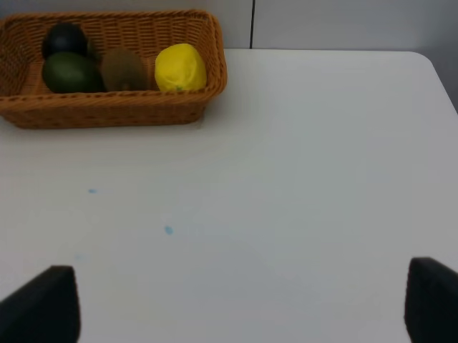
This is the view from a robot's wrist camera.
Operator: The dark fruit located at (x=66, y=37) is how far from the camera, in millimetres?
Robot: 498 mm
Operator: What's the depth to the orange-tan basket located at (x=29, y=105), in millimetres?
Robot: 420 mm
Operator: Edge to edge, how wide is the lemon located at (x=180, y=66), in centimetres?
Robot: 5.5 cm
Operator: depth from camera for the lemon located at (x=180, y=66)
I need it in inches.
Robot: 18.3 in
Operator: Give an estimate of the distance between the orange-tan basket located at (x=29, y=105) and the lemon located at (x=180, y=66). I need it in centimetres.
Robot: 15.5 cm
